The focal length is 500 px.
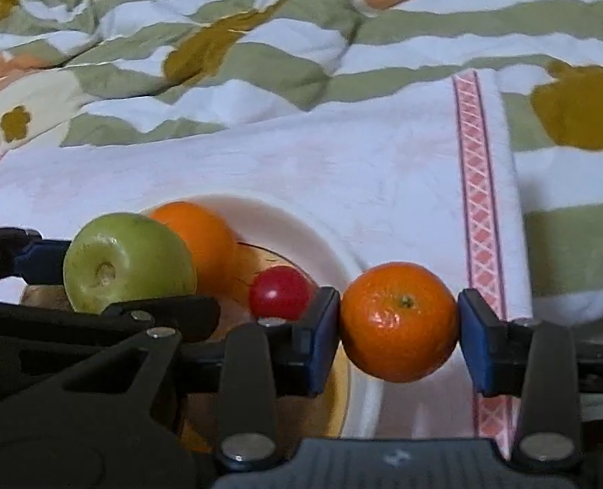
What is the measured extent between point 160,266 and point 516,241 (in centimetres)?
17.1

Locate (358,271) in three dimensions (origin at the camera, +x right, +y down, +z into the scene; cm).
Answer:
(2.6, 1.2, 23.2)

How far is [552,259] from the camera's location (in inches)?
15.10

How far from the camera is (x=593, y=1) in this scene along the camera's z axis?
576 mm

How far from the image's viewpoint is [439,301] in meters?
0.13

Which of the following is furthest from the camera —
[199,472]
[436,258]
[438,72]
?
[438,72]

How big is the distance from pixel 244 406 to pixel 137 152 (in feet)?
1.16

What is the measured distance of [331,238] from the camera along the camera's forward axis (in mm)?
245

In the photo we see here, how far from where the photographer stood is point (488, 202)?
10.36 inches

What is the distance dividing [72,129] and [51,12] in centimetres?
40.4

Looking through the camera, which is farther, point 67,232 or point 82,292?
point 67,232

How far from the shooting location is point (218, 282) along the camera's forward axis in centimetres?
25.8

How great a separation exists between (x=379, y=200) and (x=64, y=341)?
0.20 meters

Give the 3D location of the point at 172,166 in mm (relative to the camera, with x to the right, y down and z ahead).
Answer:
(-94, -54, 359)

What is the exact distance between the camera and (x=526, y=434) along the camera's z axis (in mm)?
61

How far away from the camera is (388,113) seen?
1.086ft

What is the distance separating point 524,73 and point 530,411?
20.46 inches

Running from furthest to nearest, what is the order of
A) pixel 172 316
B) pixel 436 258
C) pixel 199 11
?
pixel 199 11 > pixel 436 258 > pixel 172 316

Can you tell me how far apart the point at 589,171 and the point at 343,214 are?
0.24 metres

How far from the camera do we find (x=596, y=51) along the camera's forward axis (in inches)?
21.30

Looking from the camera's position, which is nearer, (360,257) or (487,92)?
(360,257)

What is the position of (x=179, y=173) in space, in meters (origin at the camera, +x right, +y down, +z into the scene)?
(-0.087, -0.048, 0.350)
